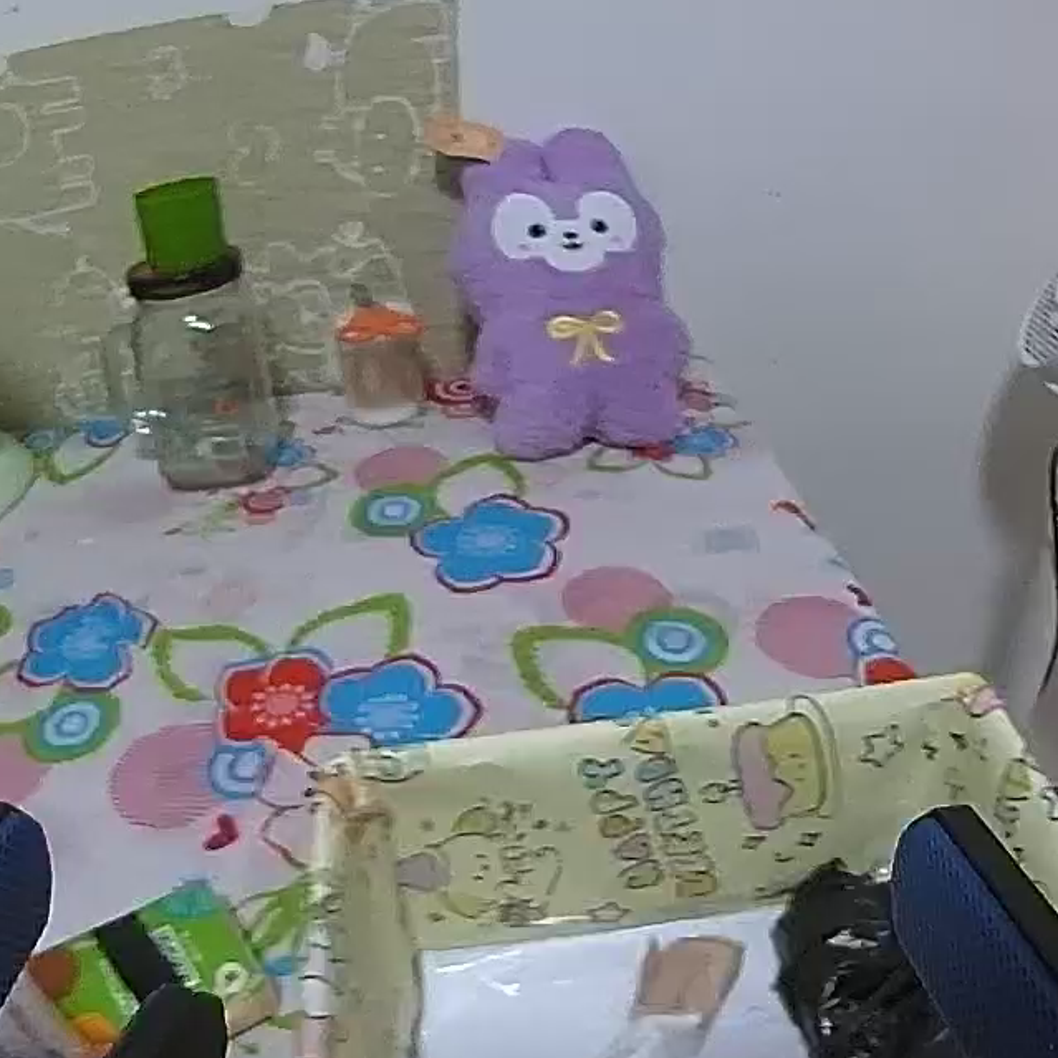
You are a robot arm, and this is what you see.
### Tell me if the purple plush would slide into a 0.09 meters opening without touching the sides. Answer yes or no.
No.

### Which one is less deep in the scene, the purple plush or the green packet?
The green packet.

